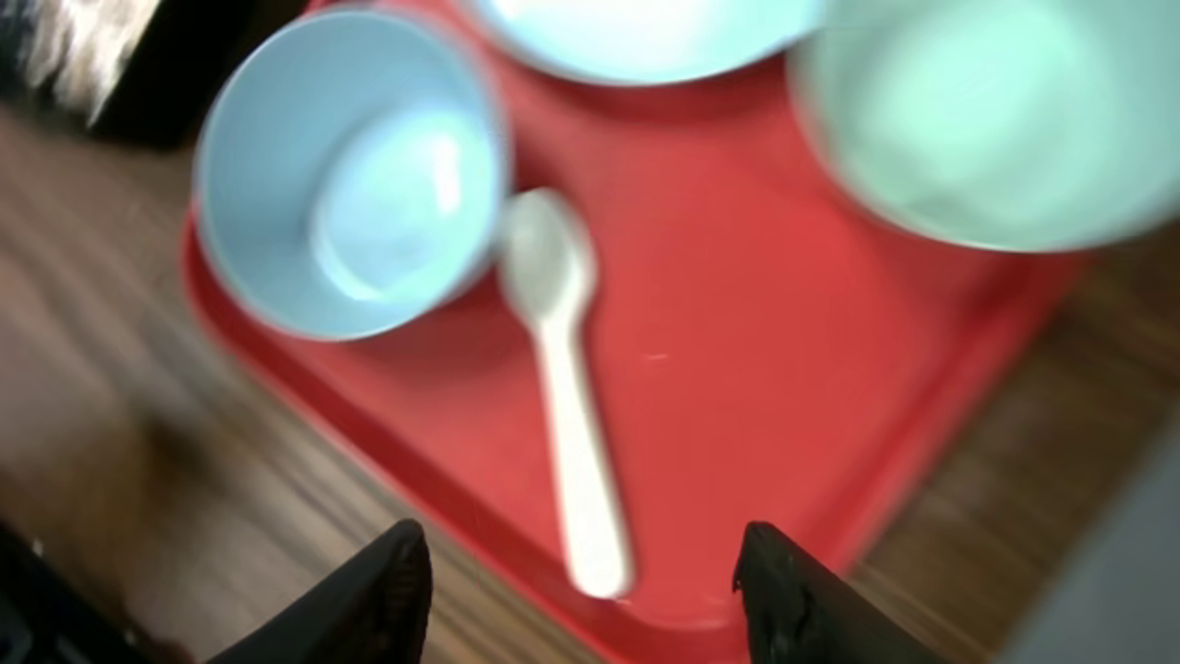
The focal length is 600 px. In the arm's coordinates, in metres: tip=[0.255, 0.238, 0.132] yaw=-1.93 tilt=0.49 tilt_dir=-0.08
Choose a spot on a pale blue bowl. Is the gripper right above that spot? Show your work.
Pale blue bowl: at (354, 148)
Where the gripper would land: (637, 435)
Gap right in the image ≈ -0.123 m
Gap up in the image ≈ 0.119 m
Image right, in the arm's axes = (cos(yaw), sin(yaw)) = (cos(-1.93), sin(-1.93)) = (-0.352, -0.936)
Image up, in the arm's axes = (-sin(yaw), cos(yaw)) = (0.936, -0.352)
Move = gap right * image right + gap up * image up = -0.123 * (-0.352, -0.936) + 0.119 * (0.936, -0.352) = (0.155, 0.073) m
Target = tip + move = (0.255, 0.238) + (0.155, 0.073) = (0.410, 0.311) m
Distance to move = sqrt(0.155^2 + 0.073^2) = 0.171 m
Lined up (within 0.02 m)? 0.171 >= 0.02, so no
